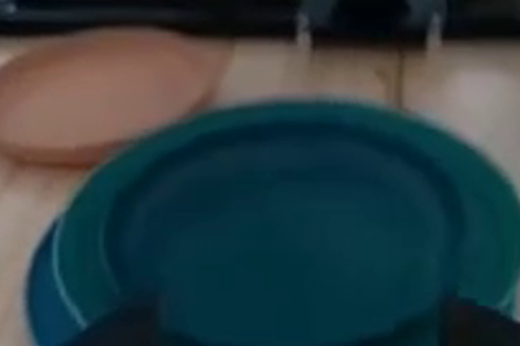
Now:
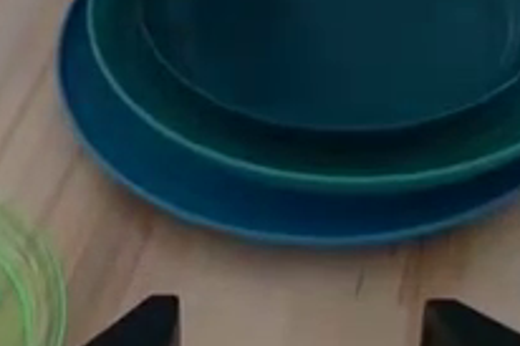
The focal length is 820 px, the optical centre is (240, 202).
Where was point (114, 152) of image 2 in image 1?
out of view
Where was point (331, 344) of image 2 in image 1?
out of view
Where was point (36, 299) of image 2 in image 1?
out of view
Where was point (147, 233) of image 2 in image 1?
out of view
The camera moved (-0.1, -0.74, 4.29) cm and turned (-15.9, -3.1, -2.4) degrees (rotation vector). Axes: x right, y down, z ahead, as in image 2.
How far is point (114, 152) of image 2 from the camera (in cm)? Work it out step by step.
In image 1: out of view, so can't triangulate
Depth by eye ≈ 36.5 cm
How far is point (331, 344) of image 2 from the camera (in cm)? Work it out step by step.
In image 1: out of view, so can't triangulate
Depth by eye ≈ 32.1 cm
